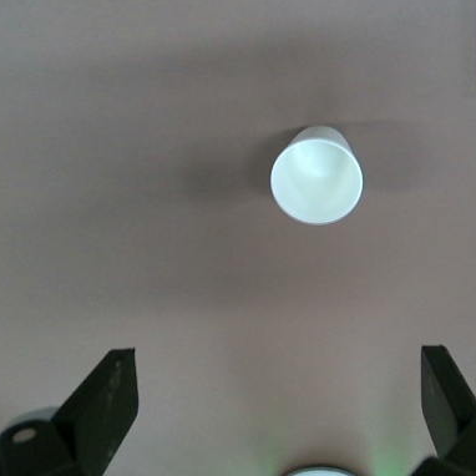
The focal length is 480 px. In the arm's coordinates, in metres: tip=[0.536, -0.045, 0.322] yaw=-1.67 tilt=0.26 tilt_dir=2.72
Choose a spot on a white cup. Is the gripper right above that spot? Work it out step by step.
White cup: pixel (317, 176)
Going straight down, the gripper lands at: (320, 137)
Error right in the image ≈ -0.005 m
Error up in the image ≈ -0.049 m
Image right, in the arm's axes = (cos(yaw), sin(yaw)) = (cos(-1.67), sin(-1.67)) = (-0.099, -0.995)
Image up, in the arm's axes = (-sin(yaw), cos(yaw)) = (0.995, -0.099)
Move = error right * image right + error up * image up = -0.005 * (-0.099, -0.995) + (-0.049) * (0.995, -0.099) = (-0.048, 0.010) m
New position = tip + move = (0.536, -0.045) + (-0.048, 0.010) = (0.488, -0.035) m
Distance to move = sqrt((-0.048)^2 + 0.010^2) = 0.049 m
Lined up (within 0.02 m)? 0.049 >= 0.02, so no
